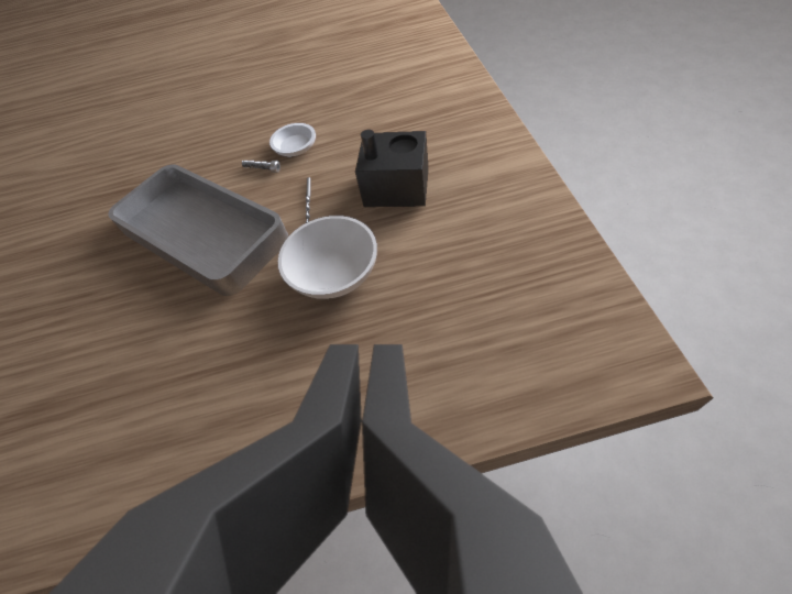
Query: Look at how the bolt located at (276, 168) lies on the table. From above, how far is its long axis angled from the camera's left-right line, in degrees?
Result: 15
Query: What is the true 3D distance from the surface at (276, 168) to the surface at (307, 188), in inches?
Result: 2.0
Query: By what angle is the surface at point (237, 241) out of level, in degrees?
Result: 0
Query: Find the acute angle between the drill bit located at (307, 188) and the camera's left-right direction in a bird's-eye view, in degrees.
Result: 84
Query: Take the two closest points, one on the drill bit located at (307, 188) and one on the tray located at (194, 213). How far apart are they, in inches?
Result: 0.8
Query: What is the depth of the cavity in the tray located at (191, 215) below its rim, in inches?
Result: 0.8
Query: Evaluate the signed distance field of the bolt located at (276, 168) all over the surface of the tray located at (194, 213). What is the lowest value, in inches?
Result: 1.8
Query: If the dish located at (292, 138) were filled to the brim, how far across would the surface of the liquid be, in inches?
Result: 1.8
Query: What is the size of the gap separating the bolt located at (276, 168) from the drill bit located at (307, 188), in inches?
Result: 1.5
